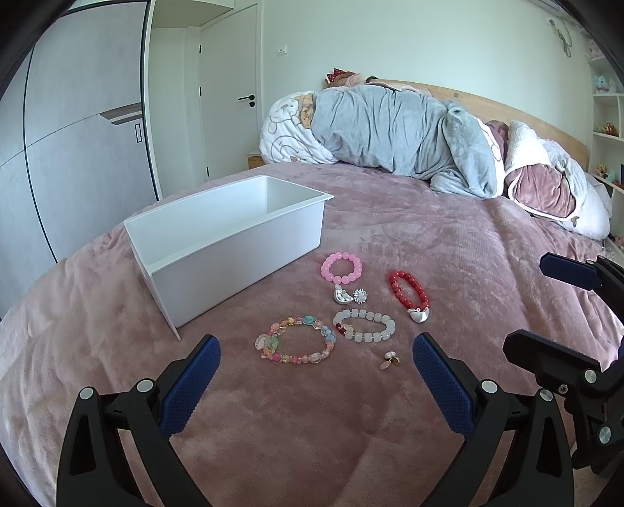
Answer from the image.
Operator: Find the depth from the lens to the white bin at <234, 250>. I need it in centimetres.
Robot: 27.4 centimetres
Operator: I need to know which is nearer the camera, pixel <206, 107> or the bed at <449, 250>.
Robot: the bed at <449, 250>
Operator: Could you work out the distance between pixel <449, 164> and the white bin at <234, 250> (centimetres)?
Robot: 83.3 centimetres
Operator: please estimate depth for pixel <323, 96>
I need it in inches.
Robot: 35.2 inches
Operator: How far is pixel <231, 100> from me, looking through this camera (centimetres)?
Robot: 172.2 centimetres
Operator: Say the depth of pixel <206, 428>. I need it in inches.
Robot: 6.4 inches
